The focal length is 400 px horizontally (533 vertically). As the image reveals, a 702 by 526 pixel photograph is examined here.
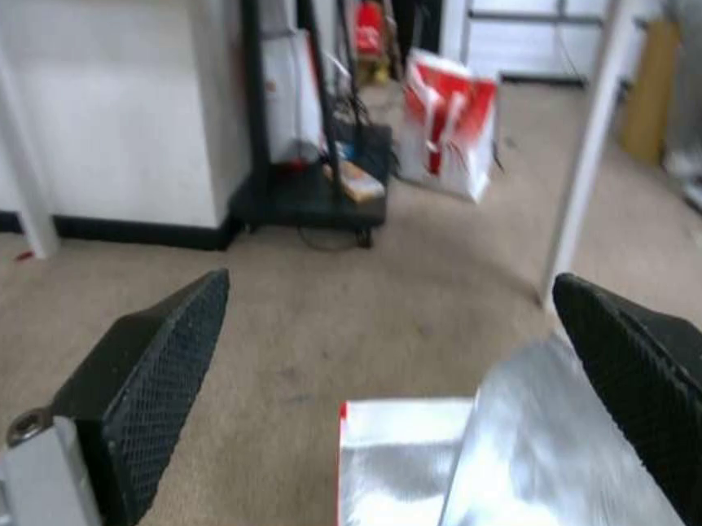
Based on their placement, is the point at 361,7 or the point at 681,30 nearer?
the point at 681,30

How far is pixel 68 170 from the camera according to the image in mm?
977

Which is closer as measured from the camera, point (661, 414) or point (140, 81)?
point (661, 414)

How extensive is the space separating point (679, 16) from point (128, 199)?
1.882 metres

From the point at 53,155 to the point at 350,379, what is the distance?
33.35 inches

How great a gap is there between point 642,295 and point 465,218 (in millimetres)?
461

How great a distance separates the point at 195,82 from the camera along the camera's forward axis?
2.821 feet

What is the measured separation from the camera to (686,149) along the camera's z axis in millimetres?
1436

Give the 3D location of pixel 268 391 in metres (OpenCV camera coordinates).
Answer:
(-0.143, 0.168, 0.687)

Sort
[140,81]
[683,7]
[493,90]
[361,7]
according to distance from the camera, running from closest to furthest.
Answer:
[140,81], [493,90], [683,7], [361,7]

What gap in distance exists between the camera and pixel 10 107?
877 millimetres

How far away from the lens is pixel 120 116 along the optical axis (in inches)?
35.68

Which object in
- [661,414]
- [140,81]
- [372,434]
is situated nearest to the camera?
[661,414]

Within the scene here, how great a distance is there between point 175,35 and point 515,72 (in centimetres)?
244.8

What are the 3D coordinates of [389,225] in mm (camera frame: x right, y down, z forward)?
(111, -79, 1132)

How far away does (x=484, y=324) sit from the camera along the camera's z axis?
2.728 ft

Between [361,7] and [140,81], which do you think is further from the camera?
[361,7]

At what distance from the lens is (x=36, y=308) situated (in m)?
0.846

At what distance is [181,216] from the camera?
0.993m

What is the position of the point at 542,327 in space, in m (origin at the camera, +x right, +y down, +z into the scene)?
(0.403, 0.103, 0.822)

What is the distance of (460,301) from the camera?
0.887 metres

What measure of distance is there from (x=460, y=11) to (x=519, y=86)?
1.749ft

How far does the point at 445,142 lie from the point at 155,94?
803mm
